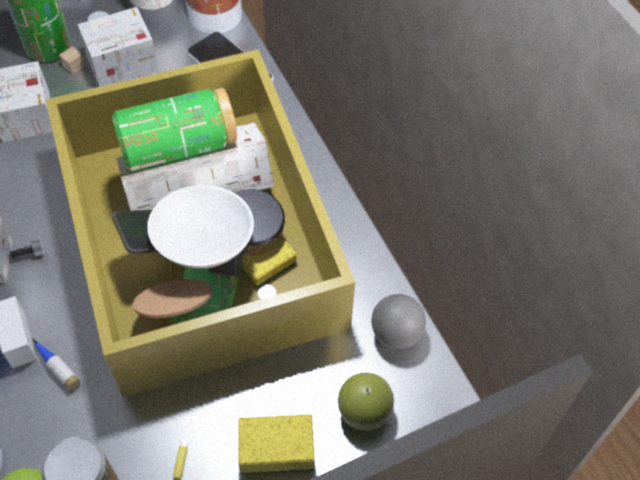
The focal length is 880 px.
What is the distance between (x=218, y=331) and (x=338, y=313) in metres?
0.156

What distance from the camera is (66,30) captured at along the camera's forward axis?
137.9cm

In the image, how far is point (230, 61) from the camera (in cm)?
123.3

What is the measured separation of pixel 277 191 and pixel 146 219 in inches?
8.18

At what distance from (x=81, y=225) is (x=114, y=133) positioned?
23.2 cm

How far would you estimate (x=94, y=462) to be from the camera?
0.920 metres

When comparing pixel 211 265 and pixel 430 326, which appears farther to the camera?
pixel 430 326

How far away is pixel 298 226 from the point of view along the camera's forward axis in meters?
1.225

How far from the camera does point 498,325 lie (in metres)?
1.616

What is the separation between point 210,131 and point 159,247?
0.168m

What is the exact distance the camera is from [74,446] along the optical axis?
929 millimetres

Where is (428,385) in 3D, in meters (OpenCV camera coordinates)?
(0.135, 0.182, 1.102)

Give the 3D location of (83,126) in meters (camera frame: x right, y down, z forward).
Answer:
(-0.332, -0.159, 1.239)

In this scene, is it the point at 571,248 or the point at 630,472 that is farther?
the point at 630,472

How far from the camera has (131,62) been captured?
4.396ft

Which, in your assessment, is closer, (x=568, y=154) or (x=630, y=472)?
(x=568, y=154)

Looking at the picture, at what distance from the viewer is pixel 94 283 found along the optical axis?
1.038 m

